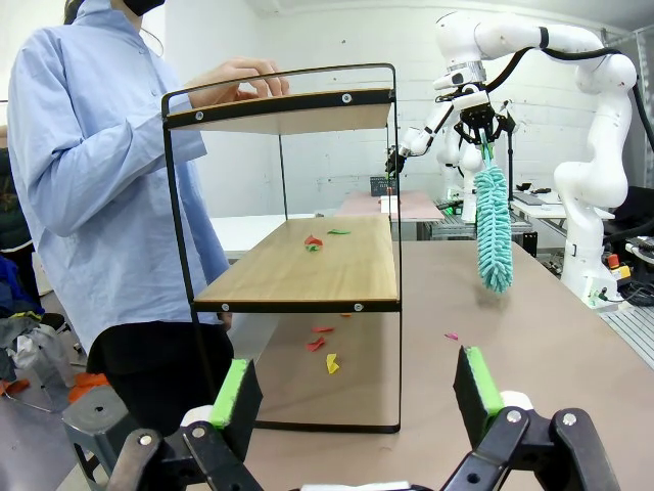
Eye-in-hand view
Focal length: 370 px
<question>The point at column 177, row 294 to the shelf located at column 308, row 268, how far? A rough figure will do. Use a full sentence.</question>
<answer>The segment joining the point at column 177, row 294 and the shelf located at column 308, row 268 has a length of 23 cm.</answer>
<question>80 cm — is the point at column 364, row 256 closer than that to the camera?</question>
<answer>Yes.</answer>
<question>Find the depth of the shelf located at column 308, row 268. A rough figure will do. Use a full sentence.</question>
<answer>In this image, the depth of the shelf located at column 308, row 268 is roughly 41 cm.</answer>
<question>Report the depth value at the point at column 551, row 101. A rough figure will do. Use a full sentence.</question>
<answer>The estimated depth of the point at column 551, row 101 from the camera is 305 cm.</answer>
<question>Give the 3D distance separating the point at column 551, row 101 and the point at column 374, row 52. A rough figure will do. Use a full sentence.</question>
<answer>The point at column 551, row 101 and the point at column 374, row 52 are 186 cm apart.</answer>
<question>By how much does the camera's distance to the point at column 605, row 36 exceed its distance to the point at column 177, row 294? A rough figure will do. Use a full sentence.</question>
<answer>The extra depth of the point at column 605, row 36 over the point at column 177, row 294 is 220 cm.</answer>
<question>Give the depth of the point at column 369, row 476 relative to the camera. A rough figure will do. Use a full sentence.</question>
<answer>The distance from the camera to the point at column 369, row 476 is 31 cm.</answer>
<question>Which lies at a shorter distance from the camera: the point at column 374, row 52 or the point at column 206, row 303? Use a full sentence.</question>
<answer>Between the point at column 374, row 52 and the point at column 206, row 303, the one that comes first in depth is the point at column 206, row 303.</answer>
